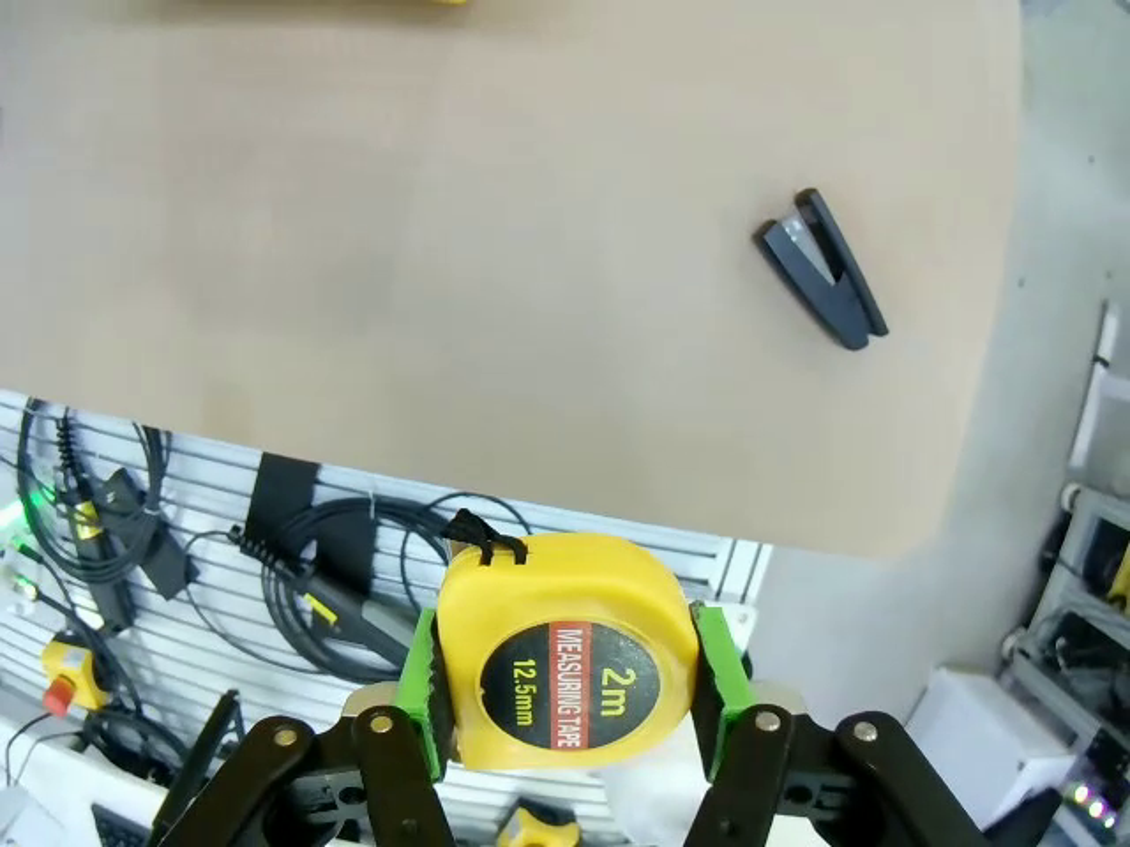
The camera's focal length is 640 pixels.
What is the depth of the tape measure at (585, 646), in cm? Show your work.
Real size: about 4.9 cm
Edge pixels: (446, 671), (695, 628)
Apparent size = sqrt((695 - 446)^2 + (671 - 628)^2) = 253 px
Depth = focal length * real size / apparent size = 640 * 4.9 / 253 = 12.4 cm
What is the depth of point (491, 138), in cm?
41.0
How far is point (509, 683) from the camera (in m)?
0.116
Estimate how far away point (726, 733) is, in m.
0.098
